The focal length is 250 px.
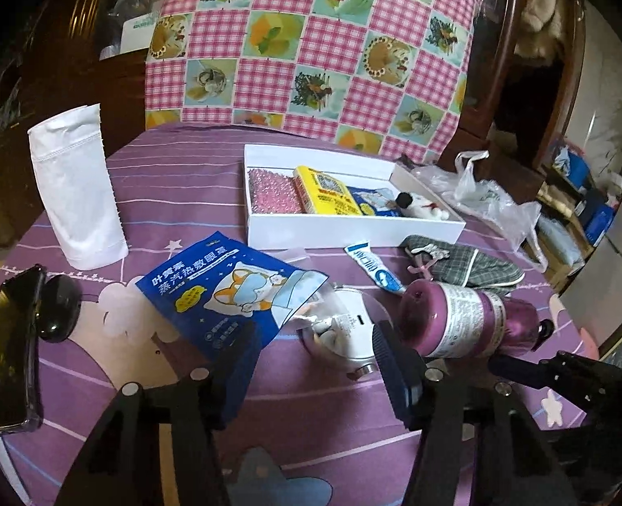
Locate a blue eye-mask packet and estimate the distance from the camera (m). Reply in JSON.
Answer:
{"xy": [224, 297], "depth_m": 0.161}

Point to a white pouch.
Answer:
[77, 186]

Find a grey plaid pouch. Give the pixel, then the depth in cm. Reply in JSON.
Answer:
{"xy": [465, 262], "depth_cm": 19.2}

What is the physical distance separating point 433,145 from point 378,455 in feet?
2.23

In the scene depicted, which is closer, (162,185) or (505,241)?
(162,185)

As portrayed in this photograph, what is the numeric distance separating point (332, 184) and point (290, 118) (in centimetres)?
33.7

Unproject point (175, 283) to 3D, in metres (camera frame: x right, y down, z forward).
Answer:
(-0.104, 0.023, 0.171)

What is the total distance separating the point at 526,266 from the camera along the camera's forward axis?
32.9cm

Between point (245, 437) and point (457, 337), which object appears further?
point (457, 337)

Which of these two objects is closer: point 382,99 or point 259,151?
point 259,151

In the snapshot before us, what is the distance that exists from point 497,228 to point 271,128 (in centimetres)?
51.4

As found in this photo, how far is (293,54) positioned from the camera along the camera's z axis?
1.342 ft

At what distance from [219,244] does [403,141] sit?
0.55 meters

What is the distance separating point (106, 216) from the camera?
0.16 meters

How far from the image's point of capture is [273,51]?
0.40m

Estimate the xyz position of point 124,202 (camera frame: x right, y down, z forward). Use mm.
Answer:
(-235, -65, 247)

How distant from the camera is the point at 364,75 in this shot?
44.1 cm

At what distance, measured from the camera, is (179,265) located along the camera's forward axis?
0.19 metres

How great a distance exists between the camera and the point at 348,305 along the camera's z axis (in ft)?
0.57

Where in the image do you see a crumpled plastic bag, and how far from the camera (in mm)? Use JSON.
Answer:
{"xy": [486, 195], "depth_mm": 342}

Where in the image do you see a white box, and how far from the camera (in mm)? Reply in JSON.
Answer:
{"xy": [351, 234], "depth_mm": 243}

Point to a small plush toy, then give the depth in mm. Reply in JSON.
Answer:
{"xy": [420, 204], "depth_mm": 300}

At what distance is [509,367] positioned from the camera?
12.9 cm
